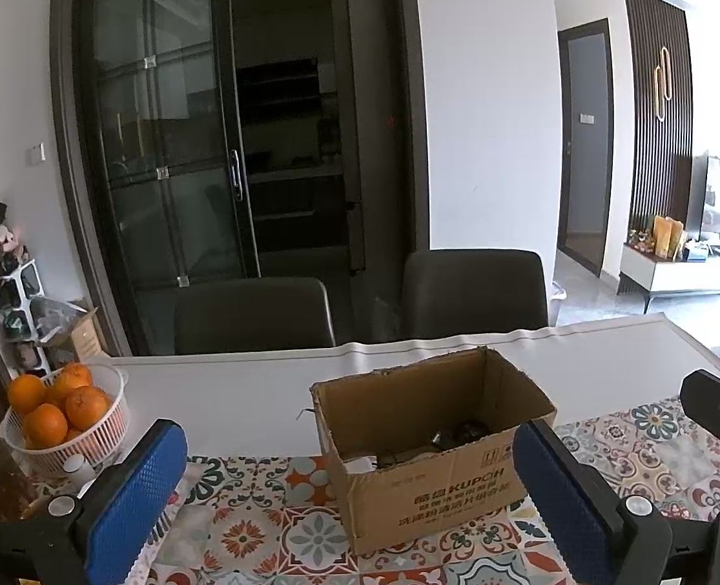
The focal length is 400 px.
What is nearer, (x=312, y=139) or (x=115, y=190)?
(x=115, y=190)

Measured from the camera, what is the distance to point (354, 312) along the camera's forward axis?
1.987m

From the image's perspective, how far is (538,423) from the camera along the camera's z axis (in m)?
0.103

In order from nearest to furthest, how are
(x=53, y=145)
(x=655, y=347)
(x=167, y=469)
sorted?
(x=167, y=469)
(x=655, y=347)
(x=53, y=145)

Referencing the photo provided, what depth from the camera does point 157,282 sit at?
5.707 ft

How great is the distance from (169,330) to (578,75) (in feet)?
12.975

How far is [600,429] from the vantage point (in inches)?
20.37

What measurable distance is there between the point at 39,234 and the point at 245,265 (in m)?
1.086

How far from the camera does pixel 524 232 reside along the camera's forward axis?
1.612 meters

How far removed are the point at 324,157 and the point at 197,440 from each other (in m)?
3.120

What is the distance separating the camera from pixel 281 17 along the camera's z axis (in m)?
2.679

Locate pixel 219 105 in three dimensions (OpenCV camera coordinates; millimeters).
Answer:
(-567, -773, 1430)

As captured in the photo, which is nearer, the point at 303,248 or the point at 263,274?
the point at 263,274

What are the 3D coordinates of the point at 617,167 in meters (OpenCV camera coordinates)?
(1.937, -0.958, 2.427)

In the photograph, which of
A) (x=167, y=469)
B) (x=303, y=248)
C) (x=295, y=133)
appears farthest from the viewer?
(x=303, y=248)

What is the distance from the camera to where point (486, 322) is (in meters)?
0.964

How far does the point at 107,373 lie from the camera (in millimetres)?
622

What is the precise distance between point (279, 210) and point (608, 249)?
2.814 meters

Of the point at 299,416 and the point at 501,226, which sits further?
the point at 501,226

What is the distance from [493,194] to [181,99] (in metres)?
1.358

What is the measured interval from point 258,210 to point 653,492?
11.356ft

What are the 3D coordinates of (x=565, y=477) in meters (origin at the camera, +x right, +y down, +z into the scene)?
(0.051, 0.045, 0.081)

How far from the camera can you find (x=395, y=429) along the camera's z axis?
19.48 inches
